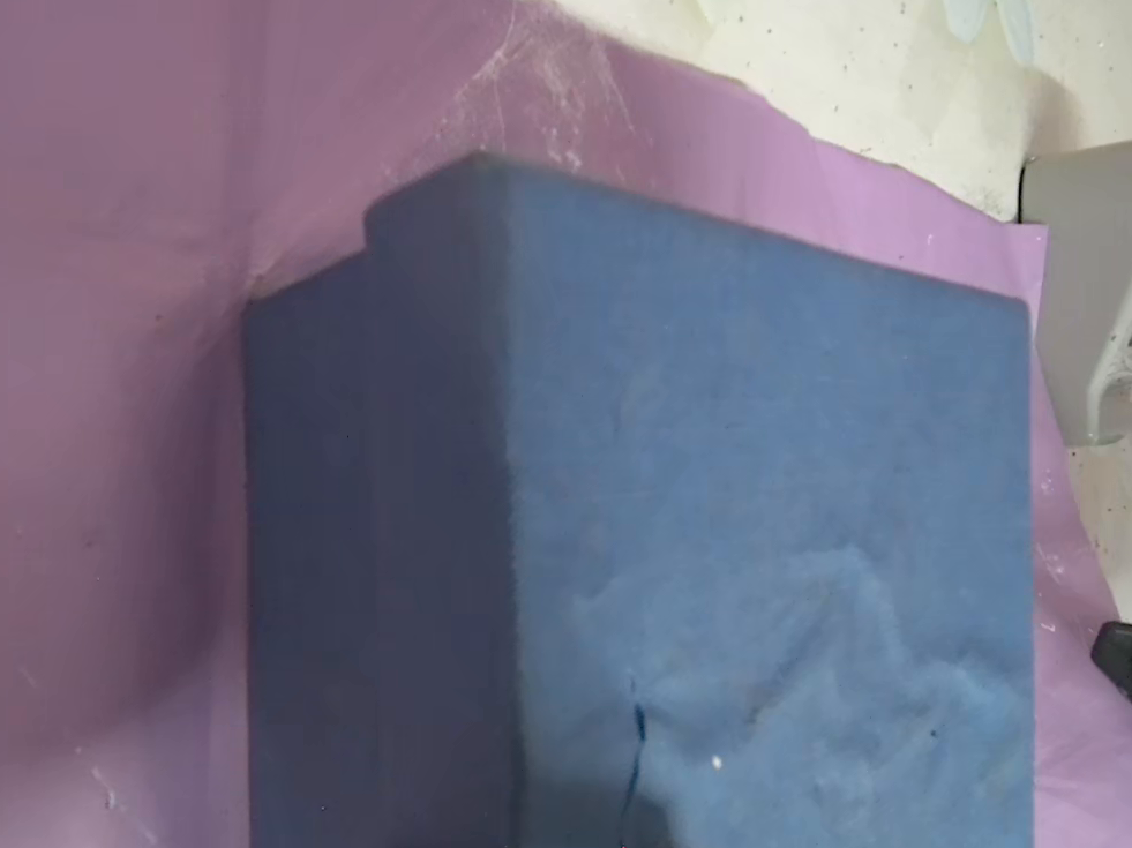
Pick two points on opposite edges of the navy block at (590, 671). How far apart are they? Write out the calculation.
True size ≈ 14.5 cm
Edge pixels: (252, 674), (1031, 668)
Size in pixels = √((1031 − 252)² + (674 − 668)²) = 779 px
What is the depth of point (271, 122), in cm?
13.5
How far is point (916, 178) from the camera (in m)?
0.28
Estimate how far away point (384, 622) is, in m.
0.09
